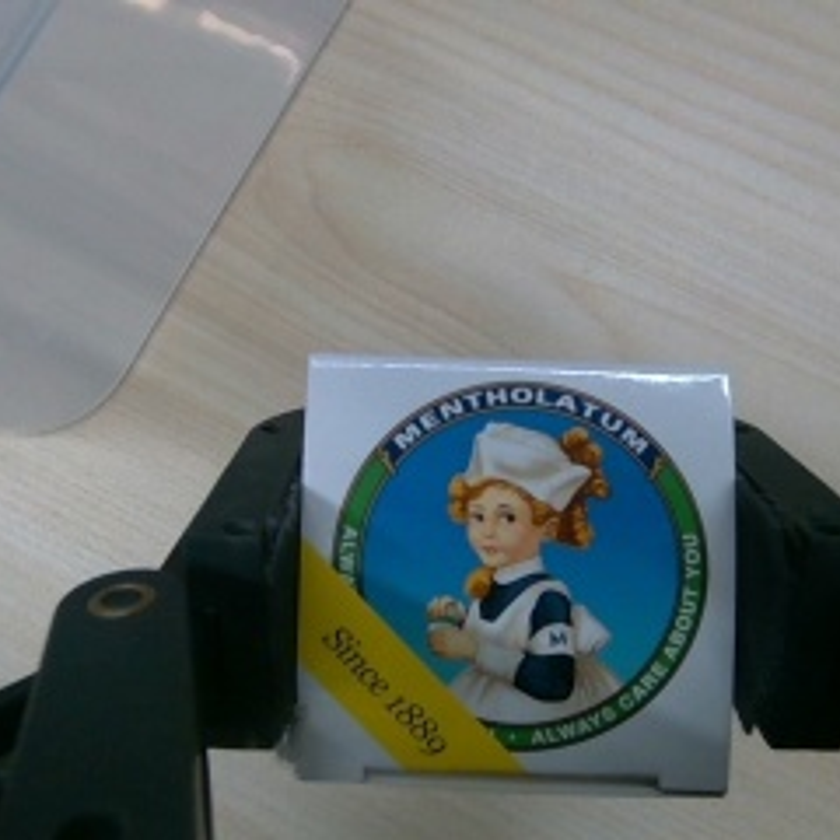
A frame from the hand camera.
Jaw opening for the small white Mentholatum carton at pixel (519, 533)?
1.6 in
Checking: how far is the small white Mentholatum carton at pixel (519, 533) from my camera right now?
2.8 in
